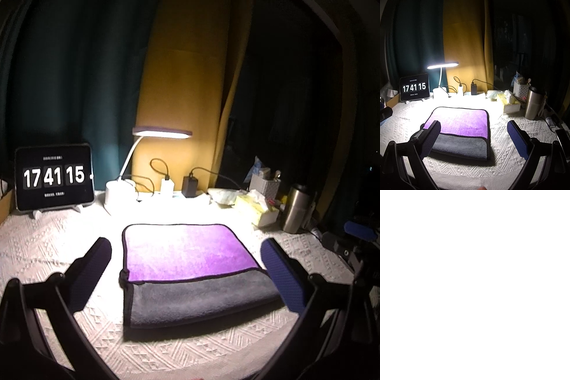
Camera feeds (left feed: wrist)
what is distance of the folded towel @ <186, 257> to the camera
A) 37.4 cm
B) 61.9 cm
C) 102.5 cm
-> A)
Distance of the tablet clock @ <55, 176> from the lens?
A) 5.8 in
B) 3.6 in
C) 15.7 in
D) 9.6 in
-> C)
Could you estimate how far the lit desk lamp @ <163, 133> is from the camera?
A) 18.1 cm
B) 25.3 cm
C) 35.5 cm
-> C)
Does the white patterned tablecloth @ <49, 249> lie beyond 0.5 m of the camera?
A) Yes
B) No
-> B)
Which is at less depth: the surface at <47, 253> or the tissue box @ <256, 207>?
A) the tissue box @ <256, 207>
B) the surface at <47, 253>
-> B)
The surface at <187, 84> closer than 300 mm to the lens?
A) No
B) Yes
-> A)
